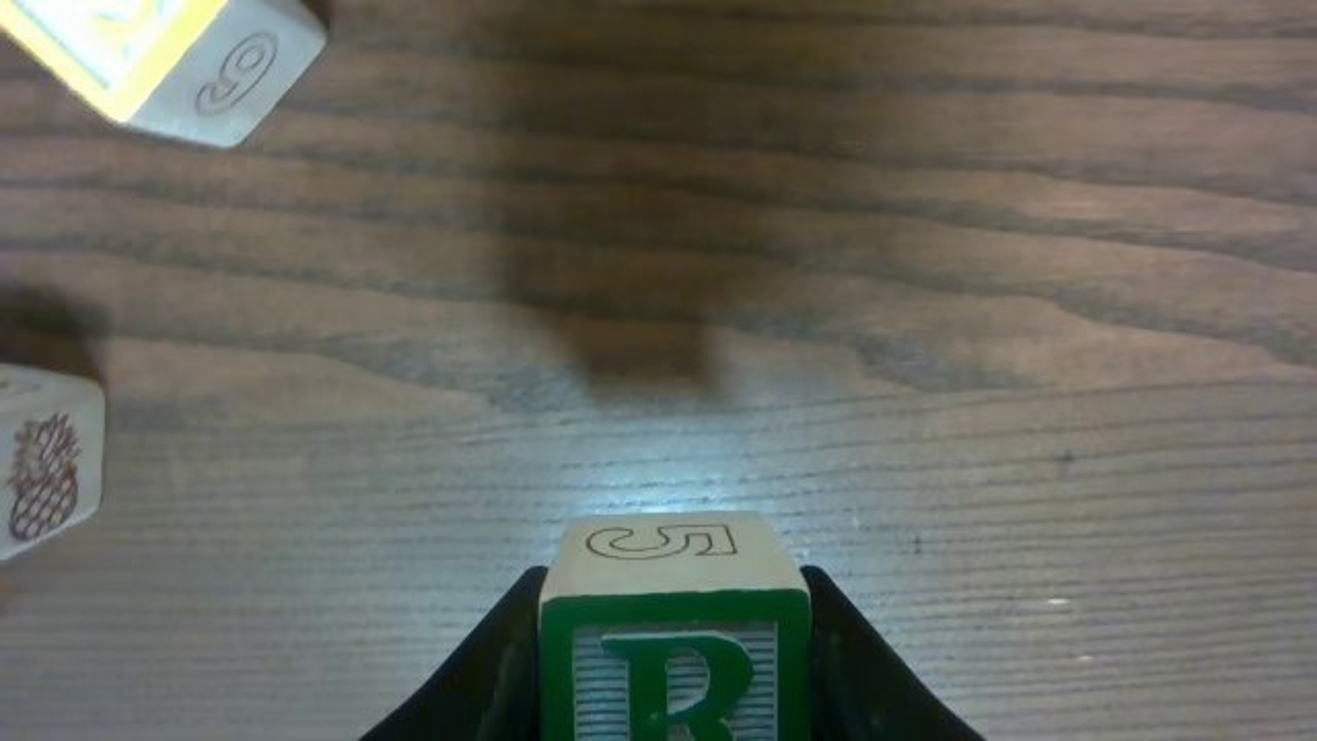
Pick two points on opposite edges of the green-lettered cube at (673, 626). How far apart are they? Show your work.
True size ≈ 2.9 cm
Edges: (540, 626), (809, 626)
Size in the image = 809 − 540 = 269 px
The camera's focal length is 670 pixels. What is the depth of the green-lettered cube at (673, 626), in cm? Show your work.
Depth = focal length × true size / size in the image = 670 × 2.9 / 269 = 7.2 cm
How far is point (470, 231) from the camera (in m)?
0.133
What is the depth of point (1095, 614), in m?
0.158
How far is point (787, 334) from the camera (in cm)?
14.0
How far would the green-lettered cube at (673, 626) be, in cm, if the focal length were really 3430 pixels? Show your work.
Depth = focal length × true size / size in the image = 3430 × 2.9 / 269 = 37.0 cm
